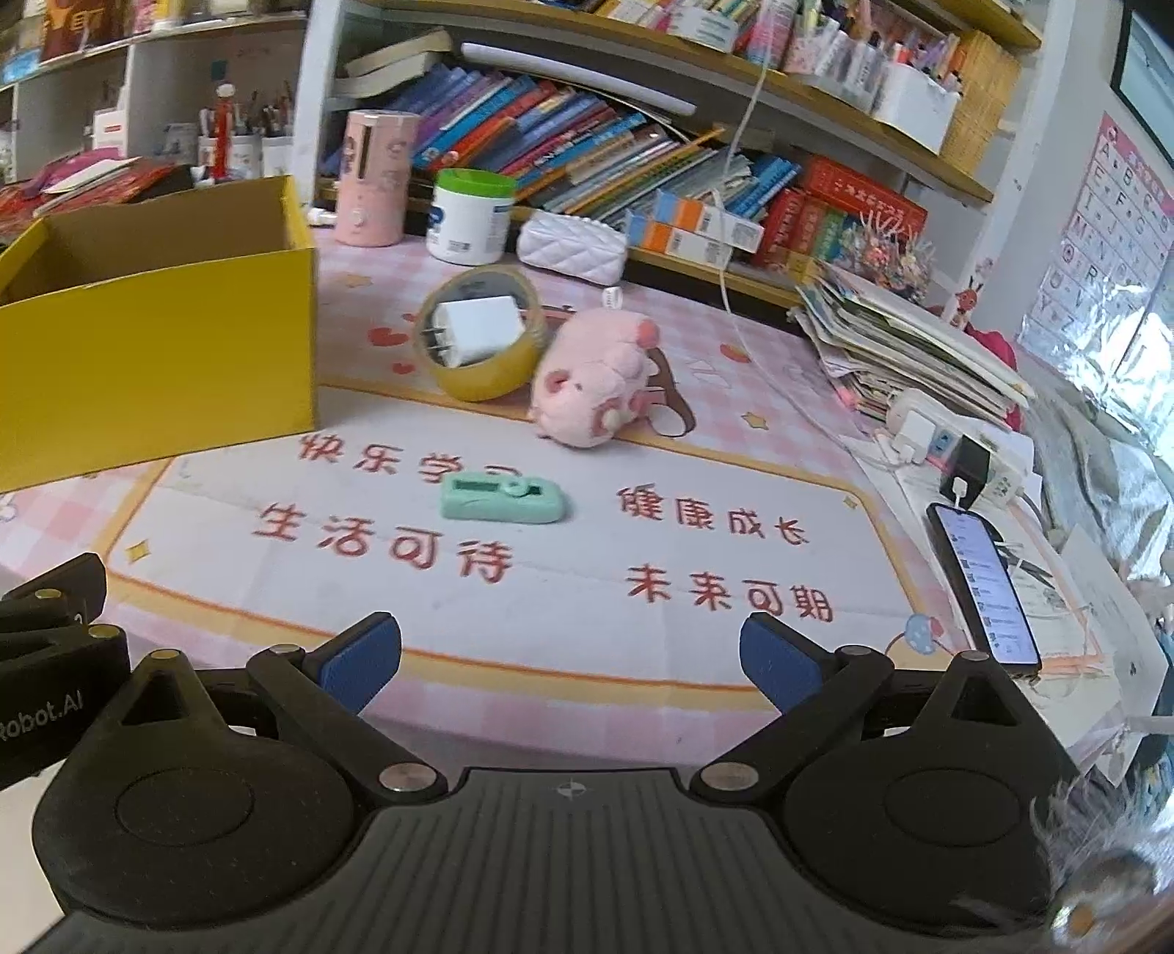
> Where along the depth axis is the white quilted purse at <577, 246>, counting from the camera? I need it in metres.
about 0.57 m
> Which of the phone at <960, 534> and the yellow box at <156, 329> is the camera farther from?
the phone
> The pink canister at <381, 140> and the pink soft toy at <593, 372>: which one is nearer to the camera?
the pink soft toy
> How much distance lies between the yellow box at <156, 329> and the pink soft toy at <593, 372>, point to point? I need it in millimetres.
about 255 mm
